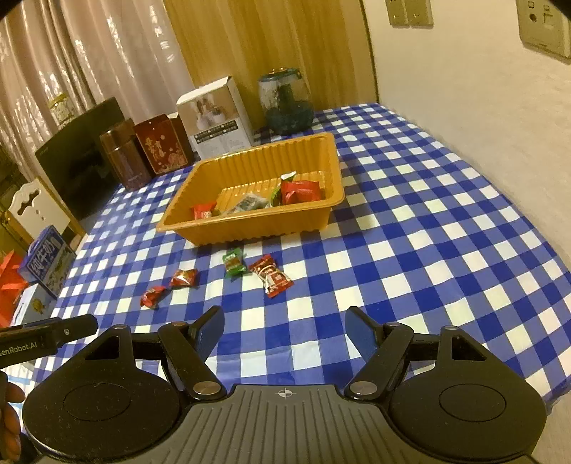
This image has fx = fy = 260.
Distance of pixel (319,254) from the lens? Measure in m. Roughly 0.333 metres
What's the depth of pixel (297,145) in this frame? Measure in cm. Roughly 44.9 centimetres
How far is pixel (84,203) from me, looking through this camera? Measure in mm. Roughly 848 millimetres
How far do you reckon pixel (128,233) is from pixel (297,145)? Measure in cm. Roughly 39.0 centimetres
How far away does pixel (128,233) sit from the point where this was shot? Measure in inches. Roughly 19.7 inches
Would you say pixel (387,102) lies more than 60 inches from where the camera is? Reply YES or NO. NO
